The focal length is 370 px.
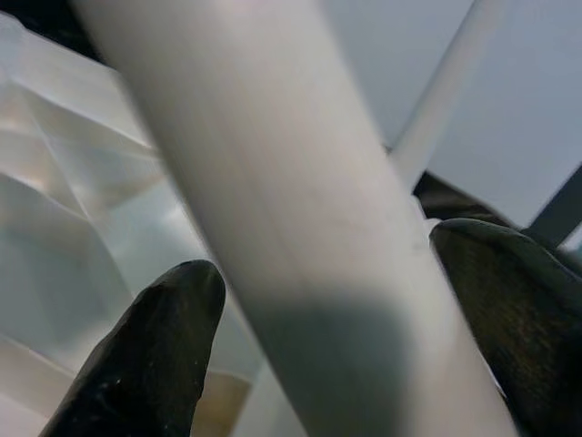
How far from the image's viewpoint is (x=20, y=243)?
0.190 m

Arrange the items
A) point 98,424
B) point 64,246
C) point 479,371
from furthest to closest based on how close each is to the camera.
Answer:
point 64,246, point 479,371, point 98,424

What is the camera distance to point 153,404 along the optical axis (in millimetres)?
61

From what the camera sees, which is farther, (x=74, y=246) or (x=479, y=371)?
(x=74, y=246)

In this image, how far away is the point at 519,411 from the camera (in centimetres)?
6.4

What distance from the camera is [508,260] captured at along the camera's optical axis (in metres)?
0.071

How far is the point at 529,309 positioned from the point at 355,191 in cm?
3.7

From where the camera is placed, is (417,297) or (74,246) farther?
(74,246)

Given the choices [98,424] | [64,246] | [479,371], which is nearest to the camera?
[98,424]

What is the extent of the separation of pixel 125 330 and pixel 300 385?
0.035 metres

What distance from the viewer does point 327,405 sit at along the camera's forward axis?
0.070 m

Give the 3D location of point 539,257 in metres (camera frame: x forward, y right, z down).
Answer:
(0.070, 0.047, 0.008)

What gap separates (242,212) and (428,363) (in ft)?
0.148

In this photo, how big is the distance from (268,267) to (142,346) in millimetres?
26

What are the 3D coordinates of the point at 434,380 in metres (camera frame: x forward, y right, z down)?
(0.068, 0.026, 0.031)

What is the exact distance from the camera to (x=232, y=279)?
78 mm

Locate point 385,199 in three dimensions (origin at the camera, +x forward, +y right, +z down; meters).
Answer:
(0.074, 0.019, -0.003)

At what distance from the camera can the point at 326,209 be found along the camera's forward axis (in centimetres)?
6.9

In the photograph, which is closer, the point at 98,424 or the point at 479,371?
the point at 98,424

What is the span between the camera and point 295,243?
0.224 ft

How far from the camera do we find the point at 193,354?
0.075 metres

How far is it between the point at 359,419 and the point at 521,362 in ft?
0.099
